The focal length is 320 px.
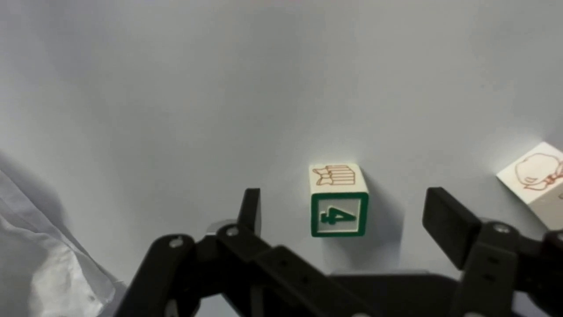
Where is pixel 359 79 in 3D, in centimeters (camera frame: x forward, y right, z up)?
(16.5, 3.8, 4.1)

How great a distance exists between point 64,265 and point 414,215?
0.789 ft

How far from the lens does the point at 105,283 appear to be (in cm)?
24.3

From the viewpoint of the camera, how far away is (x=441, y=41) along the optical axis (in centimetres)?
15.4

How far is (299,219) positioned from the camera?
0.210m

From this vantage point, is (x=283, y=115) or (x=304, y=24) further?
(x=283, y=115)

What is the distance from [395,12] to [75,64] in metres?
0.161

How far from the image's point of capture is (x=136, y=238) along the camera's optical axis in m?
0.224

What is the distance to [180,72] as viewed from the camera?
16.7cm

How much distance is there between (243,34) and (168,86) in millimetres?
49

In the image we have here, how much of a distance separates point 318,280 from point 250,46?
118mm

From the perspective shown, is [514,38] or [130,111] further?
[130,111]

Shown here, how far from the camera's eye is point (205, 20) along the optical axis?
0.505ft

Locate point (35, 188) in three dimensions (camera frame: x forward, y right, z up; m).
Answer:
(0.206, -0.158, -0.018)

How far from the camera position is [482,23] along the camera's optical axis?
0.150 m

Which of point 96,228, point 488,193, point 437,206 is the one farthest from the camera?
point 96,228

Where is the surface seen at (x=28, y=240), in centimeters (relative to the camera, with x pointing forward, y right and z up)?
(21.3, -16.9, -5.2)

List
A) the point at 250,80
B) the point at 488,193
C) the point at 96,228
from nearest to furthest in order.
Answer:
1. the point at 250,80
2. the point at 488,193
3. the point at 96,228

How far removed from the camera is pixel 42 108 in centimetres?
17.9

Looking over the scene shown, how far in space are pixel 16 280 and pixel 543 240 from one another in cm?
29.8

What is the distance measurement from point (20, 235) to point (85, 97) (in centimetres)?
11.0

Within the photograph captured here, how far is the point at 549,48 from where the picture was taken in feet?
0.505

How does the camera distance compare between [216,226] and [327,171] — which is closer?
[327,171]
